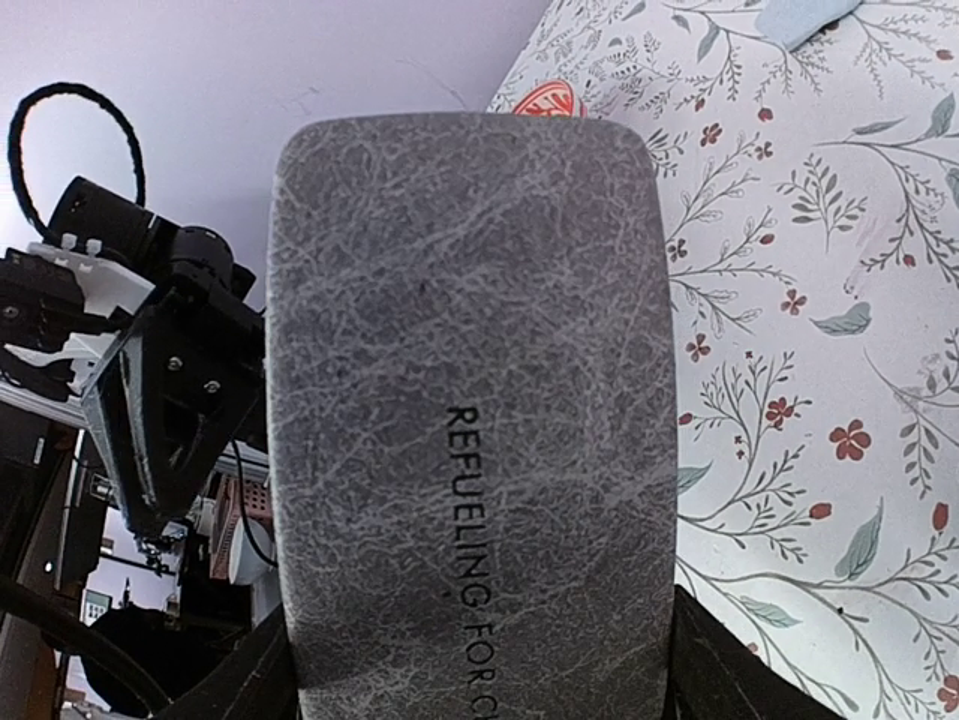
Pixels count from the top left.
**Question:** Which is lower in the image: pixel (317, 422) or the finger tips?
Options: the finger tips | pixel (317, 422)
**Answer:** the finger tips

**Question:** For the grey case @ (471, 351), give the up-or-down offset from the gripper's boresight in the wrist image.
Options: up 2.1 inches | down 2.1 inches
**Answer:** up 2.1 inches

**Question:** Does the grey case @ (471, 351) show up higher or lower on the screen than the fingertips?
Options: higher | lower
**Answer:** higher

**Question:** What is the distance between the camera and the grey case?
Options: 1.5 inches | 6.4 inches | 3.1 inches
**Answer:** 3.1 inches

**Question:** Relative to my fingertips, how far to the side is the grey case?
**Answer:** left 0.1 inches

